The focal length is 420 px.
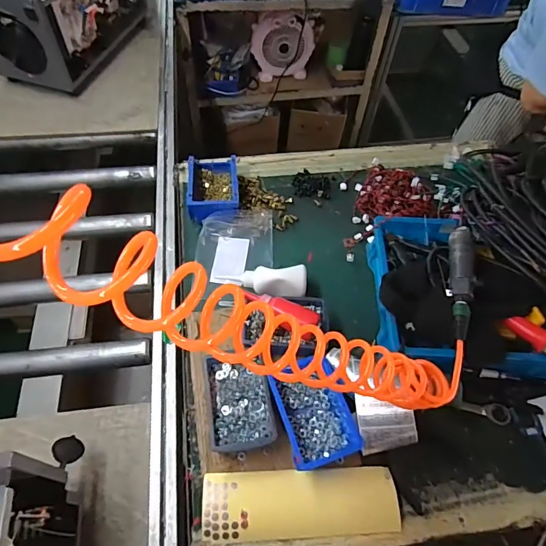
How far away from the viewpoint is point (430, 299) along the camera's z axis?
68.6cm

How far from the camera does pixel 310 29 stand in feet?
5.319

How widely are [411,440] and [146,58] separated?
47.40 inches

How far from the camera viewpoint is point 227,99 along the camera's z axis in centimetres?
173.6

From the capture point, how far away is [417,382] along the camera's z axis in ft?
1.742

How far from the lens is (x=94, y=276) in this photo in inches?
31.77

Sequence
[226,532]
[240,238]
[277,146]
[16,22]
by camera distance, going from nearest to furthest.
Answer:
[226,532] < [240,238] < [16,22] < [277,146]

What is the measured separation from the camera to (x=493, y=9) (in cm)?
149.9

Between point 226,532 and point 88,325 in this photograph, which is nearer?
point 226,532

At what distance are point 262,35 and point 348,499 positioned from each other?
1.662 meters

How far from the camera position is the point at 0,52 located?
104.5 centimetres

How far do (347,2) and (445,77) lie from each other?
131.7 cm

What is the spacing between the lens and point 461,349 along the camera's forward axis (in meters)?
0.603

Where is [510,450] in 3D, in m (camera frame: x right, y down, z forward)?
(0.365, 0.273, 0.653)

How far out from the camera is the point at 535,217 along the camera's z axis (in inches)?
29.23

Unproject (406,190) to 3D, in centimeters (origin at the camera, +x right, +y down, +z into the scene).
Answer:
(29.1, -17.9, 90.1)

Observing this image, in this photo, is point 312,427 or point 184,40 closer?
point 312,427

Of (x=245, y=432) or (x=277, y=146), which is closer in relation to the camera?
(x=245, y=432)

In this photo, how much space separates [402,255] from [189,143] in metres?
1.439

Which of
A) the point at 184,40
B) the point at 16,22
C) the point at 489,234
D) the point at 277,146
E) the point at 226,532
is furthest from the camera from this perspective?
the point at 277,146

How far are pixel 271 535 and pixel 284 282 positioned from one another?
0.379 metres

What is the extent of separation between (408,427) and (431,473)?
0.116m

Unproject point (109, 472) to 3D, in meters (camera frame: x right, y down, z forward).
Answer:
(-0.243, 0.297, 0.625)
